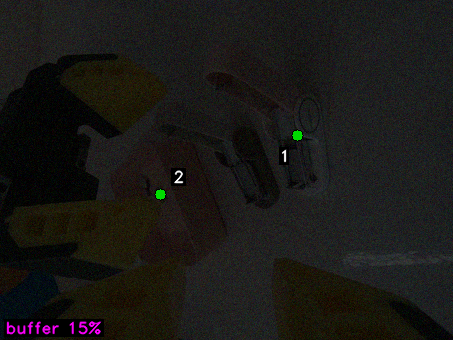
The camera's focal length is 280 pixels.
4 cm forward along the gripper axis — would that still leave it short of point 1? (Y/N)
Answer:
Y.
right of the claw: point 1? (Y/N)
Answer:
Y.
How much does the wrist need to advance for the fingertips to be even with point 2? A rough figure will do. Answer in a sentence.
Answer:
For the fingertips to be even with point 2, the arm must advance 24 cm.
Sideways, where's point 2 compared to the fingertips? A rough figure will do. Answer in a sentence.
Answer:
The lateral shift required before the jaws line up with point 2 is 9 cm left.
